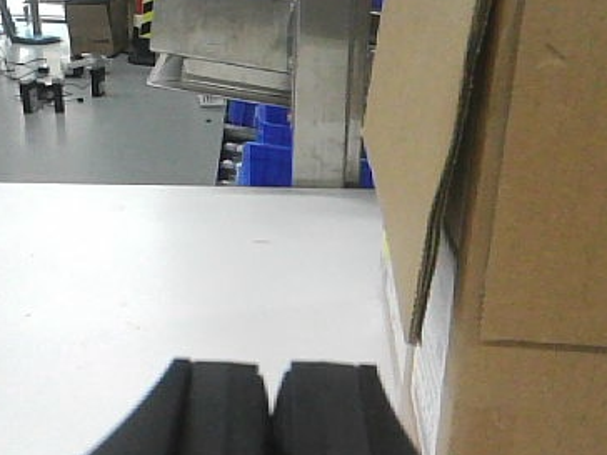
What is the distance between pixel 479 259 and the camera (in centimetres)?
26.2

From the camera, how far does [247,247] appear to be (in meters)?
0.617

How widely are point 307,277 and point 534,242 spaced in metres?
0.322

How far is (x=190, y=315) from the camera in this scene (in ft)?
1.693

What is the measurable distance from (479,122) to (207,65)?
1.854 feet

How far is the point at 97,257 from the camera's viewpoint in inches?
23.24

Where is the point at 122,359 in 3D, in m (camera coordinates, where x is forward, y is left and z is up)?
(0.464, 0.103, -0.075)

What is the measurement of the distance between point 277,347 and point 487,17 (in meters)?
0.293

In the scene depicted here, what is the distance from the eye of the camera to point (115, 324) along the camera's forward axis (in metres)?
0.502

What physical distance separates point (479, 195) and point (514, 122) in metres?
0.024

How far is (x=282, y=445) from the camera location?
0.091m

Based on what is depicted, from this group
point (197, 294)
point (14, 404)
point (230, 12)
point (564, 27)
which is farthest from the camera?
point (230, 12)

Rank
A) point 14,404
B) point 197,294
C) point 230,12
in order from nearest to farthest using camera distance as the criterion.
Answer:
point 14,404, point 197,294, point 230,12

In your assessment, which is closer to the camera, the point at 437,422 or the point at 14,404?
the point at 437,422

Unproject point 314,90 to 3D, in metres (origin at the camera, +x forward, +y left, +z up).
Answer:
(0.697, -0.009, 0.115)

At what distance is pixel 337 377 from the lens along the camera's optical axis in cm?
10.5

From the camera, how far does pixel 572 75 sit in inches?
9.72

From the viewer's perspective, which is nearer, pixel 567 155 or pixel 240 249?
pixel 567 155

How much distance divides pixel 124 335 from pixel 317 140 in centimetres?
30.1

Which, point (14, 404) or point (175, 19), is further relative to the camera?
point (175, 19)

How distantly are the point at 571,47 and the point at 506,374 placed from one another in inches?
4.24

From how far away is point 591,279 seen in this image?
0.267 meters

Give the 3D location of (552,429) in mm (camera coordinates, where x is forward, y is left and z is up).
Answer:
(280, -83, -67)
